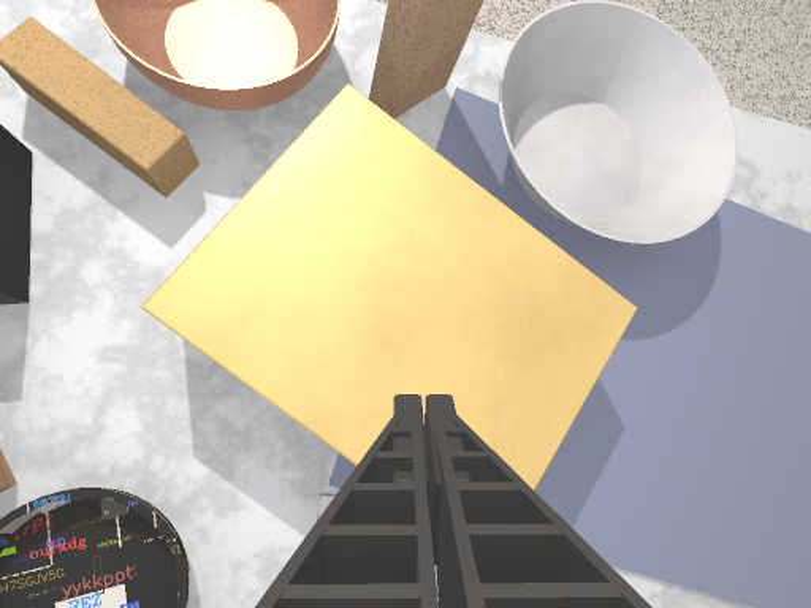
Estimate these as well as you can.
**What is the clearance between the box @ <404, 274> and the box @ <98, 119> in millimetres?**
around 47mm

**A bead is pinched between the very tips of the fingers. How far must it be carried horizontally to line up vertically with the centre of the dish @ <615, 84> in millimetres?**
around 188mm

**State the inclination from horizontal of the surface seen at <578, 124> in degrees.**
around 0 deg

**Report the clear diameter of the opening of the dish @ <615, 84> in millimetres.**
around 129mm

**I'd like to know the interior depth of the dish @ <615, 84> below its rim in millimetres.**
around 41mm

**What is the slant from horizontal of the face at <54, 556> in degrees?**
around 0 deg

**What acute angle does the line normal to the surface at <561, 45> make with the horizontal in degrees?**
around 30 deg

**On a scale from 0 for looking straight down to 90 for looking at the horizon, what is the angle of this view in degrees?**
around 16 deg

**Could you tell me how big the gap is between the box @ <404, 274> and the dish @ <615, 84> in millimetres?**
around 21mm

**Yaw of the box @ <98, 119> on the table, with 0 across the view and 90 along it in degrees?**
around 36 deg

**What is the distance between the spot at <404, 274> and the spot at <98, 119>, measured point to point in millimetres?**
around 147mm

